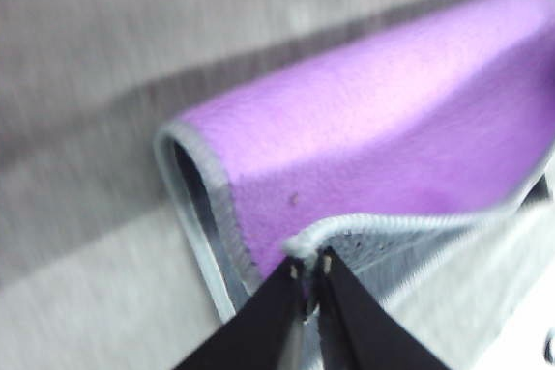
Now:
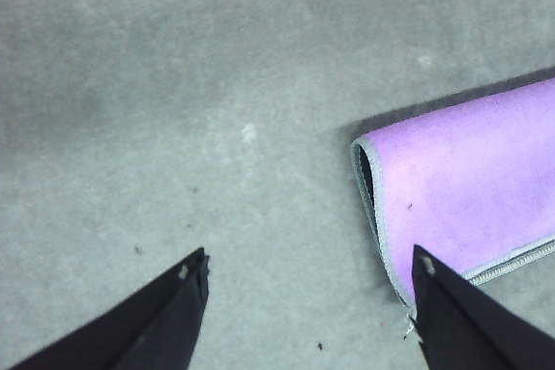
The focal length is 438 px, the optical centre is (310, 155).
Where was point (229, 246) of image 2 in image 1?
out of view
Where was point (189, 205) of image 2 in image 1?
out of view
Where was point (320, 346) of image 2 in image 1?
out of view
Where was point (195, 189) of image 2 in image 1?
out of view
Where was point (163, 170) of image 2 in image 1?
out of view
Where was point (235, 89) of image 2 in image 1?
out of view
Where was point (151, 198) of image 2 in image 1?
out of view
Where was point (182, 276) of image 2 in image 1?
on the gripper
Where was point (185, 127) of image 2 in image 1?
out of view
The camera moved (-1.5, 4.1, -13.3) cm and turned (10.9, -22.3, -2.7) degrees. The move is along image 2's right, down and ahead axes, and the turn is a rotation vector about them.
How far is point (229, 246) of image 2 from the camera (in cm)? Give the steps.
Match in image 1: out of view, so can't triangulate
Depth ≈ 25.4 cm
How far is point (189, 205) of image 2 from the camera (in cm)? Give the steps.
Match in image 1: out of view, so can't triangulate
Depth ≈ 24.5 cm
